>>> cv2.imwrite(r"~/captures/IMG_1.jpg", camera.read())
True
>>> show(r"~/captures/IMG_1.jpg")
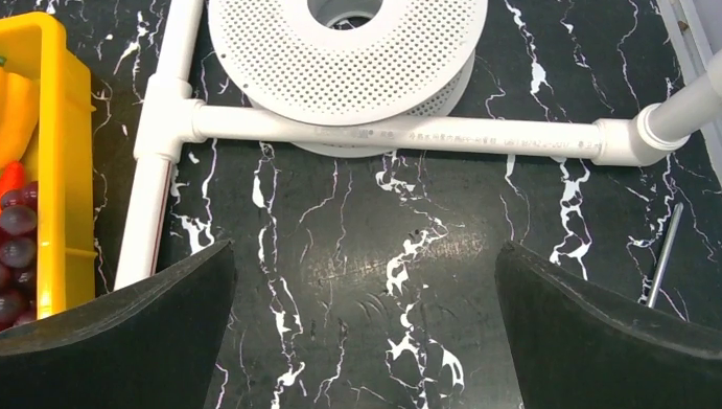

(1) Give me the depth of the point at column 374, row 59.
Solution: 30.8 centimetres
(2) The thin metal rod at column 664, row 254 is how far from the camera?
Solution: 31.8 centimetres
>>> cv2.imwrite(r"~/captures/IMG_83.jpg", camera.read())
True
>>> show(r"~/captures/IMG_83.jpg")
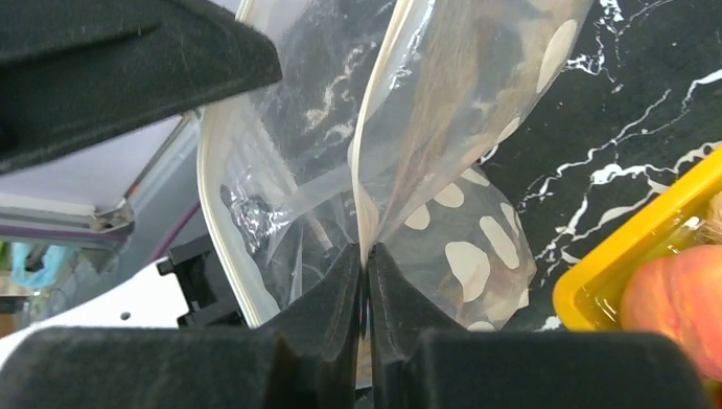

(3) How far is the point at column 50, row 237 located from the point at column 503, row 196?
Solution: 54.8 centimetres
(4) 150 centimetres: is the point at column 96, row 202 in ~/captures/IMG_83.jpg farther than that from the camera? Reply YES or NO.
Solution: NO
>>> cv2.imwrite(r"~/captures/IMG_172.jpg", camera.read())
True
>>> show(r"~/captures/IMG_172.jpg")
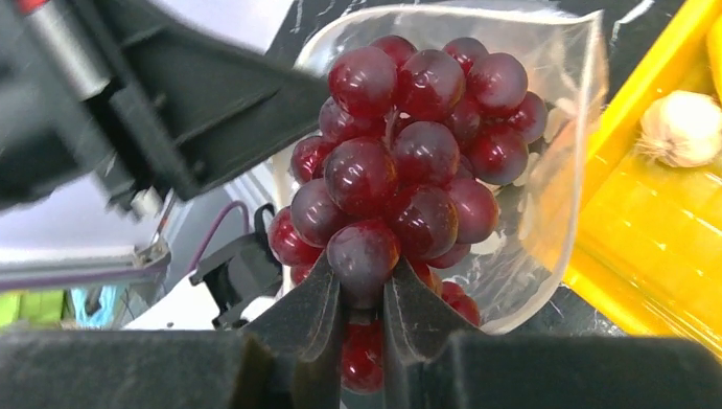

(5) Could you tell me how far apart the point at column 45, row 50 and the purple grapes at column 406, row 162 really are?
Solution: 11.8 centimetres
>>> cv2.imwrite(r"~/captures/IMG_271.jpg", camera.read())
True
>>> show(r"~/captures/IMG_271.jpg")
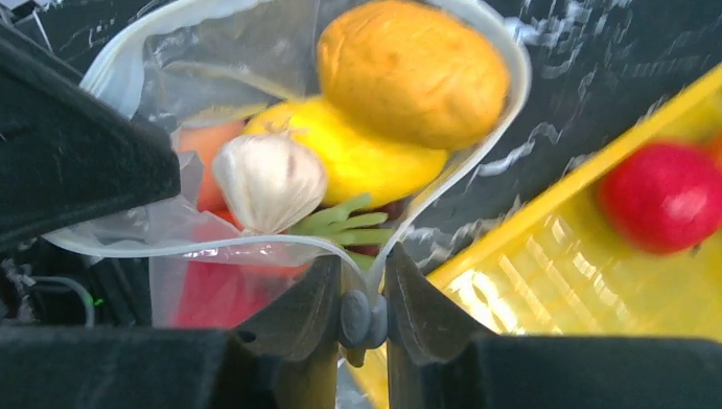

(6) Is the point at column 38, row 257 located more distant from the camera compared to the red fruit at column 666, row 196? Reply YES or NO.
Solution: YES
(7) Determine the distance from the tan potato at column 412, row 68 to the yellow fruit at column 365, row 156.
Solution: 4.1 centimetres
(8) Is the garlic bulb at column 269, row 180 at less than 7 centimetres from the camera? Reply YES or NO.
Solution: NO
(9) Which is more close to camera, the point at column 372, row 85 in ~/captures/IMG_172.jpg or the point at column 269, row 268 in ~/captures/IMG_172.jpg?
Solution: the point at column 372, row 85 in ~/captures/IMG_172.jpg
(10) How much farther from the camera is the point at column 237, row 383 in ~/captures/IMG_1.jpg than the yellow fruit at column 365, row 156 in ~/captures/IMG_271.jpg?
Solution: 13.9 centimetres
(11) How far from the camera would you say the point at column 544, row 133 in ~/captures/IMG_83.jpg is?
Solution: 34.3 centimetres
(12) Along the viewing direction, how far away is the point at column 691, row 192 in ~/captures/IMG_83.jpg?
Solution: 23.6 centimetres
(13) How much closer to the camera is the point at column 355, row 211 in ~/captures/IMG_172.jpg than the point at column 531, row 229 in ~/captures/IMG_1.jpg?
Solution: 21.5 centimetres
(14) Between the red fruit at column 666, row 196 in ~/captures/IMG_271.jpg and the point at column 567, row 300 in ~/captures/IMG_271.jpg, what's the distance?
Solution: 10.4 centimetres
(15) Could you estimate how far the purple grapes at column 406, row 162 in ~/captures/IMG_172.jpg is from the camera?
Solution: 12.6 centimetres
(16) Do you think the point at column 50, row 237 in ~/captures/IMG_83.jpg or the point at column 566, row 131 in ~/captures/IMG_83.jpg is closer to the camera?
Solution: the point at column 566, row 131 in ~/captures/IMG_83.jpg
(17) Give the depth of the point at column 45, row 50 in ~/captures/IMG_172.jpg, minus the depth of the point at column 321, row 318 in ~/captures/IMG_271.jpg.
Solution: 5.6 centimetres
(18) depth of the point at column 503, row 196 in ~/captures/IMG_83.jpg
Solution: 35.2 centimetres
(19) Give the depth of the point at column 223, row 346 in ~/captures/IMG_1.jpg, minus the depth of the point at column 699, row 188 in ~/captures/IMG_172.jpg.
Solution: 4.8 centimetres
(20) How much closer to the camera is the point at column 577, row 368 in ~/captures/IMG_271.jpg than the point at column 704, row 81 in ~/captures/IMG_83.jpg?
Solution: 25.9 centimetres
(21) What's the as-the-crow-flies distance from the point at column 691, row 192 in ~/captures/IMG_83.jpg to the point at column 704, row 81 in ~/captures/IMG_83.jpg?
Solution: 10.7 centimetres
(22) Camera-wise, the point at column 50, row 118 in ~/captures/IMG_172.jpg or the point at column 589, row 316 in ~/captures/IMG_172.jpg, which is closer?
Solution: the point at column 50, row 118 in ~/captures/IMG_172.jpg
